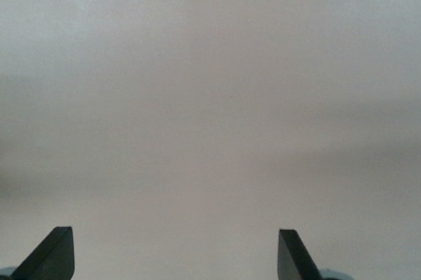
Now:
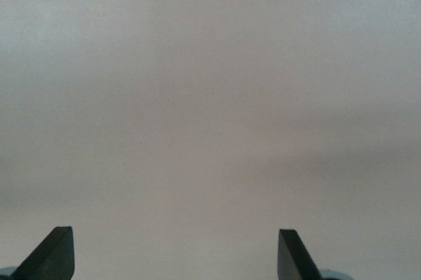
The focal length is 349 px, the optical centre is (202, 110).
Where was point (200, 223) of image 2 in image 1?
[233, 216]
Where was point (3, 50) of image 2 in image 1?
[40, 41]
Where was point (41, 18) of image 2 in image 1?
[77, 9]
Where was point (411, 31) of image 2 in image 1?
out of view
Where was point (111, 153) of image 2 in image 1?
[145, 144]
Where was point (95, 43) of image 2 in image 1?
[130, 33]
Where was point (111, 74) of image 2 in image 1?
[145, 64]
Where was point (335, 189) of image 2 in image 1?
[375, 186]
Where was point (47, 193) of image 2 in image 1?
[82, 182]
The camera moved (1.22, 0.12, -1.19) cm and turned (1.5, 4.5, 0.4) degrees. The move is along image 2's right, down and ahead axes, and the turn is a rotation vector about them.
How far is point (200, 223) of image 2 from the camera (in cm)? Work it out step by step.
In image 1: (233, 216)
Lens distortion: small
With the camera's turn undone = (233, 216) rotated by (-1.5, -4.5, -0.4) degrees = (206, 225)
Shift in x = 206 − 200 = 6 px, too small to triangulate
Depth by eye ≈ 61.3 cm
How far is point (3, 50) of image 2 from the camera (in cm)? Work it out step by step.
In image 1: (40, 41)
Lens distortion: small
With the camera's turn undone = (40, 41) rotated by (-1.5, -4.5, -0.4) degrees = (6, 49)
Shift in x = 6 − 3 = 3 px, too small to triangulate
Depth by eye ≈ 55.5 cm
